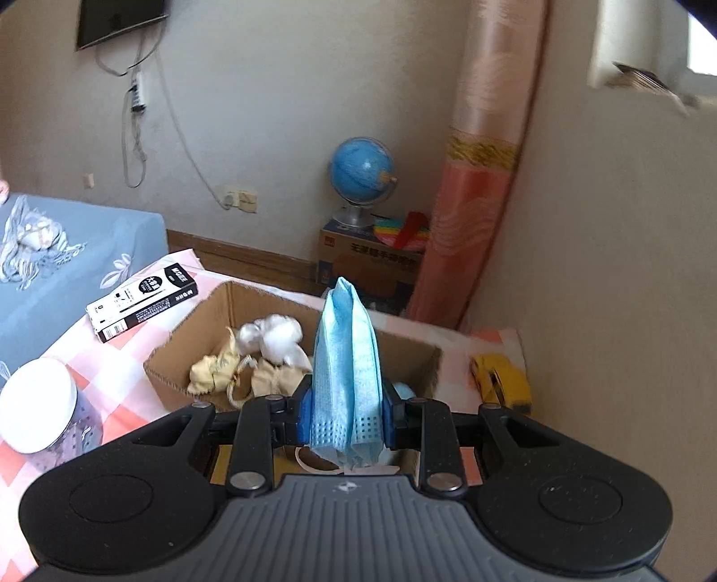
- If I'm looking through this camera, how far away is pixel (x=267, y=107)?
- 104.0cm
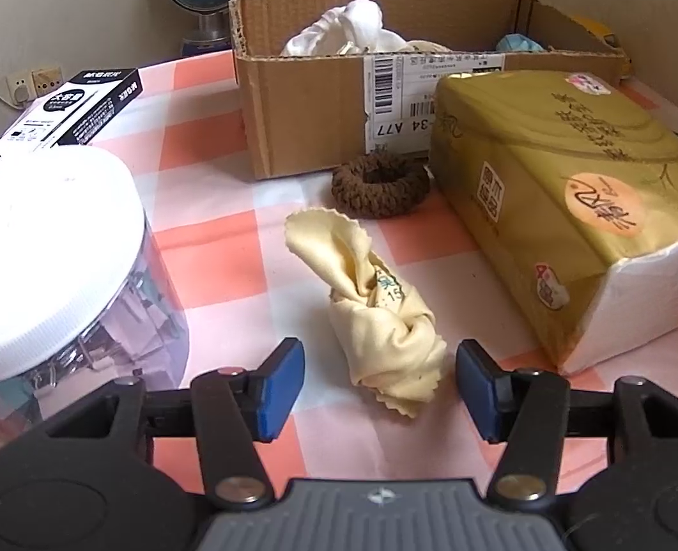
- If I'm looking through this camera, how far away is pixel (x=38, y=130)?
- 27.9cm
